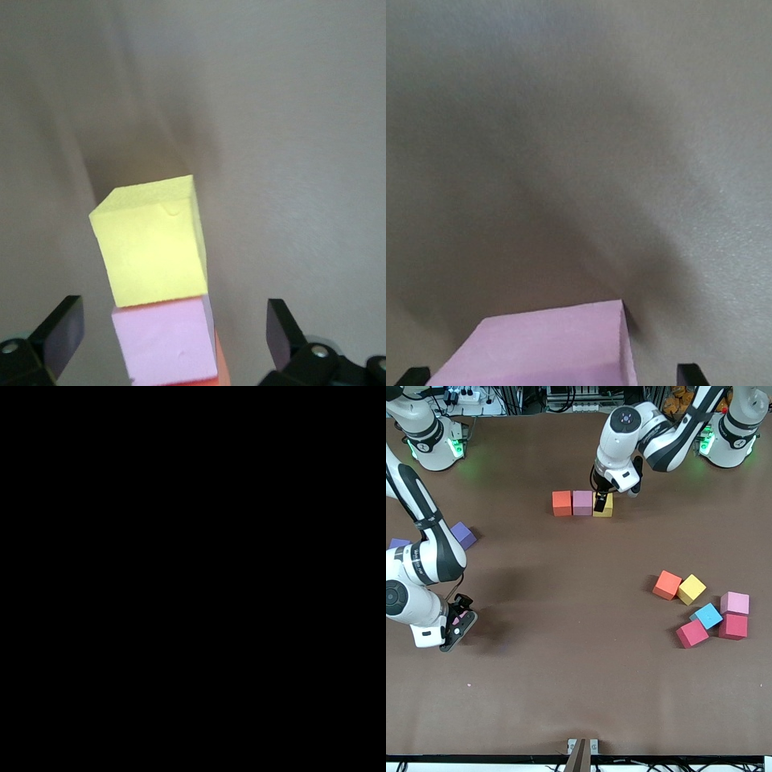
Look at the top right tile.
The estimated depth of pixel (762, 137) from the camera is 168 mm.
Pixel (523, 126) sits 176 mm from the camera.
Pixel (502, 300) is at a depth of 183 mm.
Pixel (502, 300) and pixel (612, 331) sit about 62 mm from each other.
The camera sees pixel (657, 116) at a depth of 171 mm.
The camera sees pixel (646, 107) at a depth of 171 mm.
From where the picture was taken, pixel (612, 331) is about 141 mm away.
